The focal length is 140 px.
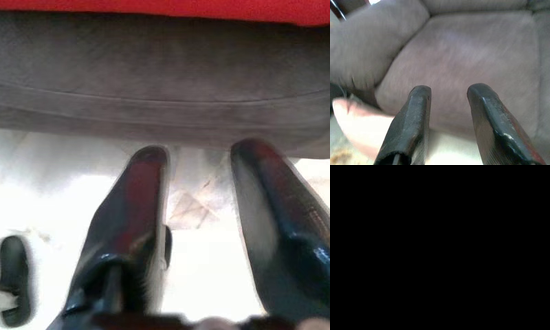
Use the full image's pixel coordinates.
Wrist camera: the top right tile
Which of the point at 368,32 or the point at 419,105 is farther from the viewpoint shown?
the point at 368,32

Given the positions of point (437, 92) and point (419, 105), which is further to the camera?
point (437, 92)

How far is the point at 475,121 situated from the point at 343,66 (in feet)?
1.524

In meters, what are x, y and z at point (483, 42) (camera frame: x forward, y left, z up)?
(0.459, -0.140, 0.130)

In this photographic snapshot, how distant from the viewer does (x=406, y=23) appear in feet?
1.942

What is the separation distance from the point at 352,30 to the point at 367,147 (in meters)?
0.450

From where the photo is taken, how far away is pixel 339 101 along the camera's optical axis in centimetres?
60.5

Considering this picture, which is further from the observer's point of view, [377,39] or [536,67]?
[377,39]

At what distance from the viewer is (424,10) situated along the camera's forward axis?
2.282ft

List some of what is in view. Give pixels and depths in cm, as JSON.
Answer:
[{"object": "pink pillow", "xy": [361, 120], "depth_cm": 56.0}]

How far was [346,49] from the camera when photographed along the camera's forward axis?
1.437 feet

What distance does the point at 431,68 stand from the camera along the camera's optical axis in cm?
44.4

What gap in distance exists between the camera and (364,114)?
0.574 meters

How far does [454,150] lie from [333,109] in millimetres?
586

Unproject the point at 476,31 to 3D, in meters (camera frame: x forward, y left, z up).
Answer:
(0.510, -0.130, 0.185)

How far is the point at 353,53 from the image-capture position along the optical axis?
1.439ft

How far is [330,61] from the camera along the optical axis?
42.1cm

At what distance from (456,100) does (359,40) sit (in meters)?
0.374
